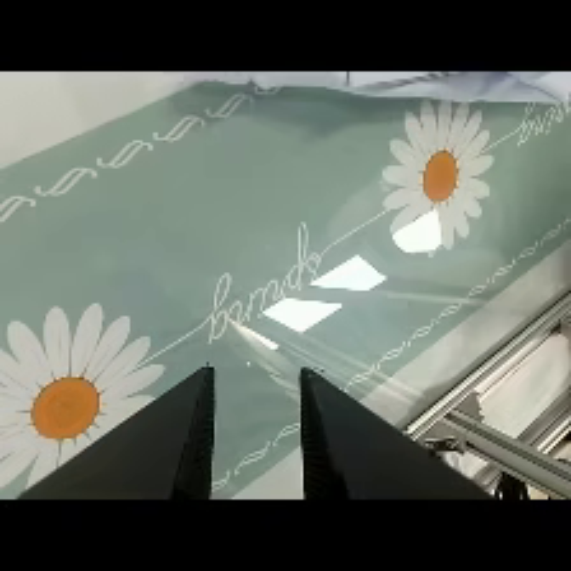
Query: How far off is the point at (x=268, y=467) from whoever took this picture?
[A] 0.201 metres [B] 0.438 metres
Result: [B] 0.438 metres
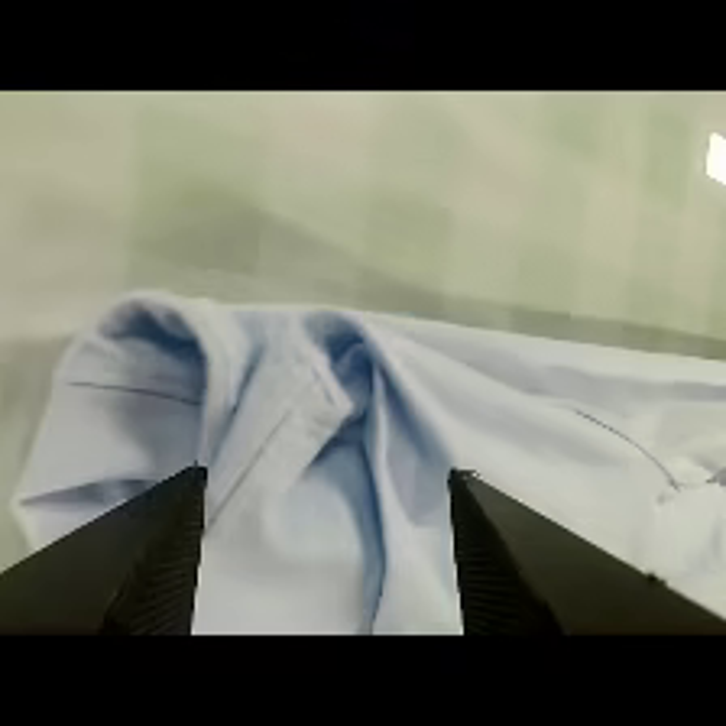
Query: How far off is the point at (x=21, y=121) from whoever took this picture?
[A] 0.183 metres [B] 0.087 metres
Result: [A] 0.183 metres
